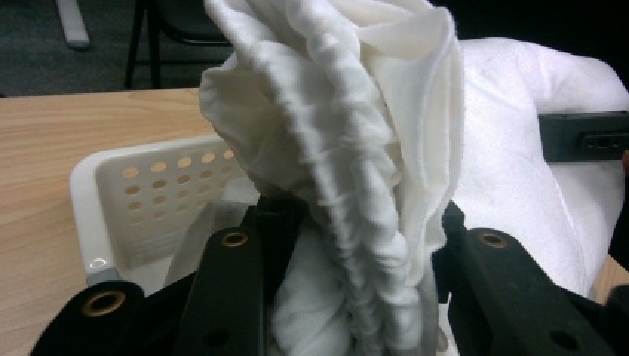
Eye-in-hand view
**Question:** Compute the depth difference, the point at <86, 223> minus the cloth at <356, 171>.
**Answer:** 7.9 centimeters

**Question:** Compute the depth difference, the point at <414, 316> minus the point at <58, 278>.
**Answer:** -13.0 centimeters

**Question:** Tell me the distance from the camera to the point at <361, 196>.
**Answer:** 6.3 centimeters

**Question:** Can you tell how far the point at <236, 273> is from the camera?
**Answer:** 6.2 centimeters

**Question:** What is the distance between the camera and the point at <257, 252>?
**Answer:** 6.9 centimeters

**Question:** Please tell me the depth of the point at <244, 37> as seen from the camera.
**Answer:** 7.0 centimeters

